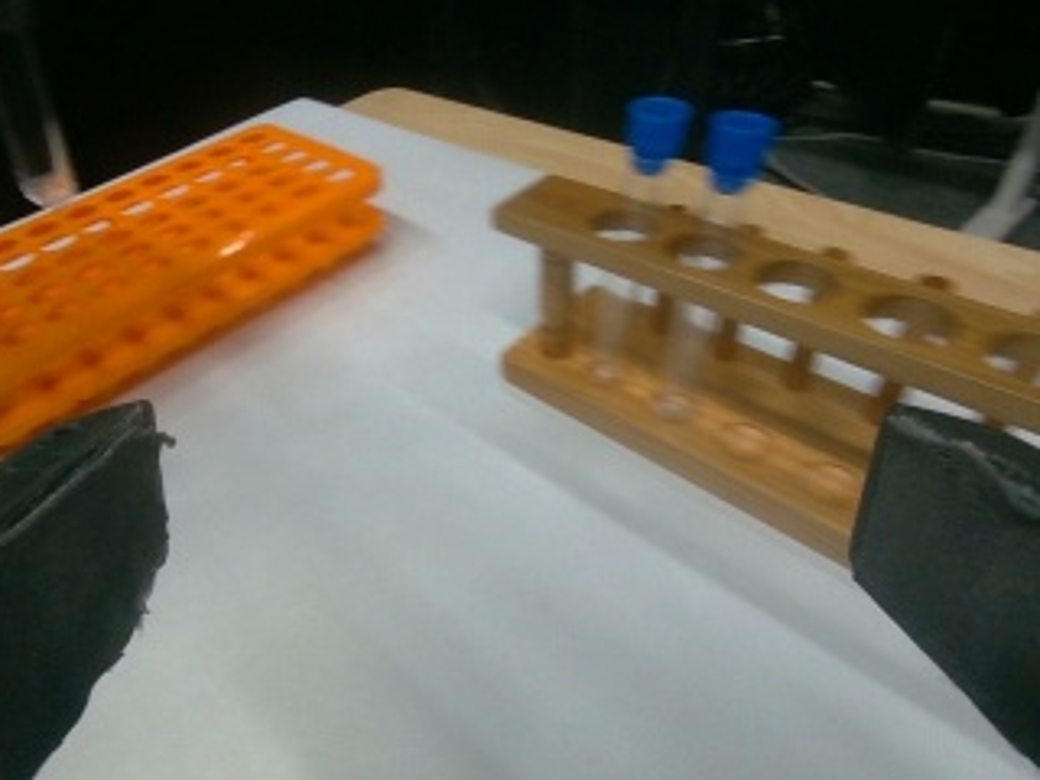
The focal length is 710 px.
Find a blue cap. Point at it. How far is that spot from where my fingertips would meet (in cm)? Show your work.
Where the fingertips would meet: pixel (490, 430), depth ≈ 11.2 cm
Blue cap: pixel (739, 128), depth ≈ 19.6 cm
Ahead = object depth − fingertip depth = 19.6 − 11.2 = 8.4 cm
Right of the fingertips ≈ 7.6 cm
Down from the fingertips ≈ -7.9 cm
Distance = √(ahead² + right² + down²) = √(8.4² + 7.6² + (-7.9)²) = 13.8 cm
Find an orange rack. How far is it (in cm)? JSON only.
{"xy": [102, 284], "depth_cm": 32.8}
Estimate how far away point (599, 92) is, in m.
1.527
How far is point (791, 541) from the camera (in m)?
0.239
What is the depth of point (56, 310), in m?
0.316
